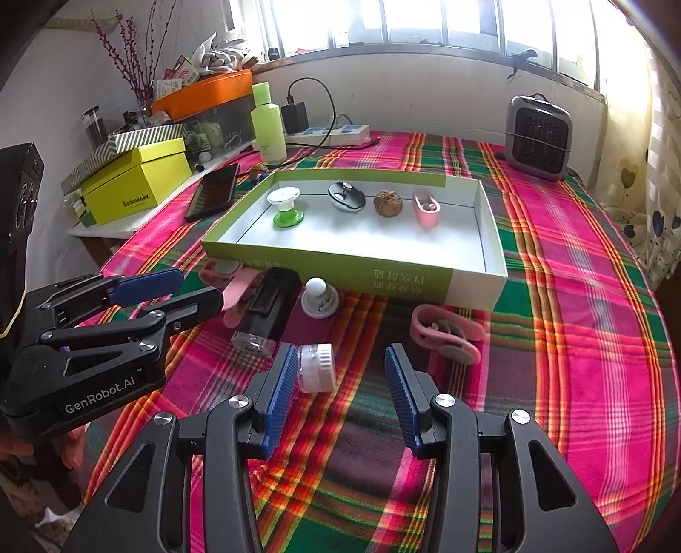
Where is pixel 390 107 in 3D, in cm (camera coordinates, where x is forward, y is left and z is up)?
(51.8, -12.7, 43.1)

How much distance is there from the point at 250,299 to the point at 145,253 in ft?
0.759

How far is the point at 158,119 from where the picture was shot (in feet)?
1.498

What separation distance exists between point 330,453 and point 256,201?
256 millimetres

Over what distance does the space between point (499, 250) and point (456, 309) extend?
2.04 inches

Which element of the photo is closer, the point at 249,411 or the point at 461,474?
the point at 461,474

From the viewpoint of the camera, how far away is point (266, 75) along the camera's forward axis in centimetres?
52.6

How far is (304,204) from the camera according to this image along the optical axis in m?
0.292

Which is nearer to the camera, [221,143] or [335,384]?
[335,384]

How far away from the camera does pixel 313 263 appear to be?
182mm

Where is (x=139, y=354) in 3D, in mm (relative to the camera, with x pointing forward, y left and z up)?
(74, 73, -25)

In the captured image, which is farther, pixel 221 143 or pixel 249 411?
pixel 221 143

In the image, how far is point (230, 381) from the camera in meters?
0.154

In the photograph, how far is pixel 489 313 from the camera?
0.163 metres

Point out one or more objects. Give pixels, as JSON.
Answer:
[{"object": "small clear jar", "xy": [316, 367]}, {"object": "plaid cloth", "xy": [575, 298]}]

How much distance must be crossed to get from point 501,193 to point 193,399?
0.382m

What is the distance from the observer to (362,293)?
19.1cm

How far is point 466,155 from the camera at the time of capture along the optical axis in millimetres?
375
